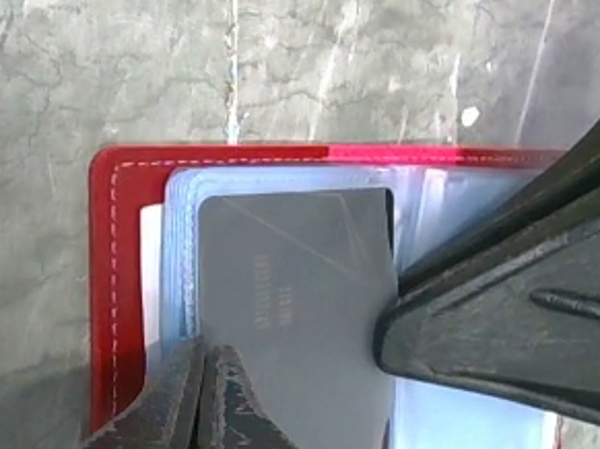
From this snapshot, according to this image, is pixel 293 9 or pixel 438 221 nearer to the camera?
pixel 293 9

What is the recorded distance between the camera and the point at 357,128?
186 millimetres

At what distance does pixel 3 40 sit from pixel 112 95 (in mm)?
21

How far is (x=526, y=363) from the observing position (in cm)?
17.5

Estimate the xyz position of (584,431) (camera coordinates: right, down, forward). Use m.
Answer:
(0.104, 0.076, 0.301)

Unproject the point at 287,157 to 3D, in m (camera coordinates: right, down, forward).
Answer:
(-0.003, -0.014, 0.168)

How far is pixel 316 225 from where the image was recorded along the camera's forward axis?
167 mm

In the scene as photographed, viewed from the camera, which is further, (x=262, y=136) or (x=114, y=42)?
(x=262, y=136)

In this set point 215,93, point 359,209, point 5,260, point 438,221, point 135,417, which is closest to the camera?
point 135,417

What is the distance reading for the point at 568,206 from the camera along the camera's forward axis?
0.576ft

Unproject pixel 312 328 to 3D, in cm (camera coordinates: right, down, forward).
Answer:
(0.2, 2.2, 16.8)

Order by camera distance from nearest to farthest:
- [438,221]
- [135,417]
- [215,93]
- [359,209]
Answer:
1. [135,417]
2. [215,93]
3. [359,209]
4. [438,221]

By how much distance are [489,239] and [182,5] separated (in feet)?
0.28

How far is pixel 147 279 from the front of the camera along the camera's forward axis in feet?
0.47

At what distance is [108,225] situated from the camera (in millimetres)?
139

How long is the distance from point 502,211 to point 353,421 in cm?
5.9

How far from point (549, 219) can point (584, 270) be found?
13mm

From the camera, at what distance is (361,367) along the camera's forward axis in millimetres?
179

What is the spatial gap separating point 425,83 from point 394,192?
35 mm

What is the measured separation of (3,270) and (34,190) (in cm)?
1.4

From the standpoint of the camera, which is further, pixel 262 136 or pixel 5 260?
pixel 262 136

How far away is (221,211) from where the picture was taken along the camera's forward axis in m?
0.15

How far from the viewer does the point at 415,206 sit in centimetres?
19.0
